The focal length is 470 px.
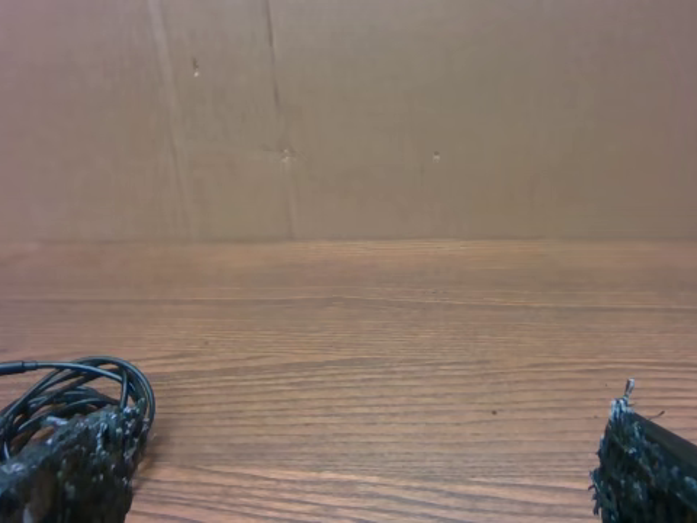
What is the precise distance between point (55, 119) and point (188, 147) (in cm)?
17.8

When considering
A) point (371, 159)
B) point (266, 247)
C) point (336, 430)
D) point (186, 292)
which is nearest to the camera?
point (336, 430)

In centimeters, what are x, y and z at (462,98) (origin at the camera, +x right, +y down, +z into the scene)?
(13.5, -19.3, 54.9)

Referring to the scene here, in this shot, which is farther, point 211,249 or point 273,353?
point 211,249

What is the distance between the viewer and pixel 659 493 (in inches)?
2.96

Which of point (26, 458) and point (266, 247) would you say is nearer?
point (26, 458)

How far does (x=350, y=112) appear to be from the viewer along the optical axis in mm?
576

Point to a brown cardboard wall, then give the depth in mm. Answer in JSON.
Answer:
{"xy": [497, 118], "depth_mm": 553}

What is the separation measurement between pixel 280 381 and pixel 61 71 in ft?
1.643

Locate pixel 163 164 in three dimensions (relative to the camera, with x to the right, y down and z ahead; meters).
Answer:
(-0.245, -0.128, 0.639)

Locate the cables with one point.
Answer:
(53, 395)

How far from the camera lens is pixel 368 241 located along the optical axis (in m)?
0.634

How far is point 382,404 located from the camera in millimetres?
356

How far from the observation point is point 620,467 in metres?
0.086

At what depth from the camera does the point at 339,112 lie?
0.578 meters

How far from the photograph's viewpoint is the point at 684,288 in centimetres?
46.9

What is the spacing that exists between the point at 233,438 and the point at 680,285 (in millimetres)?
464

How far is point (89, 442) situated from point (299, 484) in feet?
0.802

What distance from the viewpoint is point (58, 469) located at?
7.3cm
